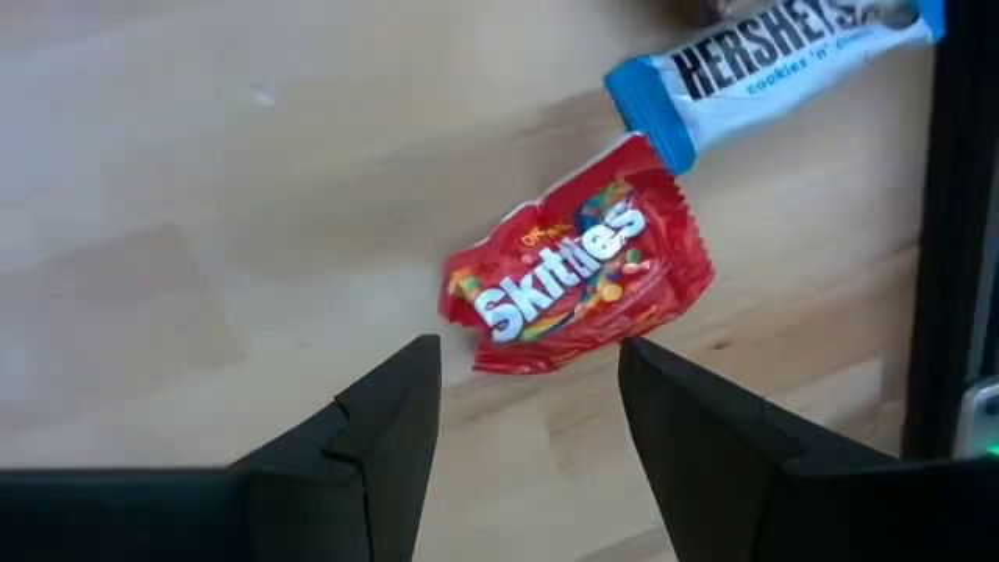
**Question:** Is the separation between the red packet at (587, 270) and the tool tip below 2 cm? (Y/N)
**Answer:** N

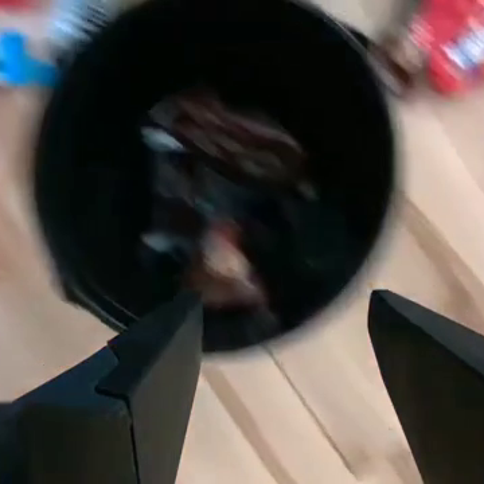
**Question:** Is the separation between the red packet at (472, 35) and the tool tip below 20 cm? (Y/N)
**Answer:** N

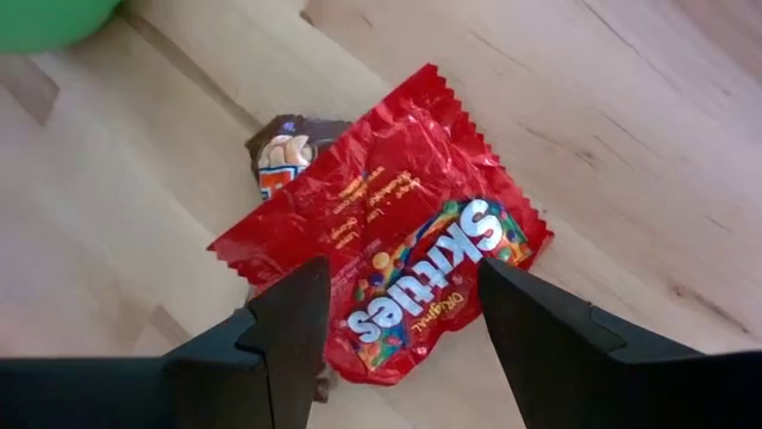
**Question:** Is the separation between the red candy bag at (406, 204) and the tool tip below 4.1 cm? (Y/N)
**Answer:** Y

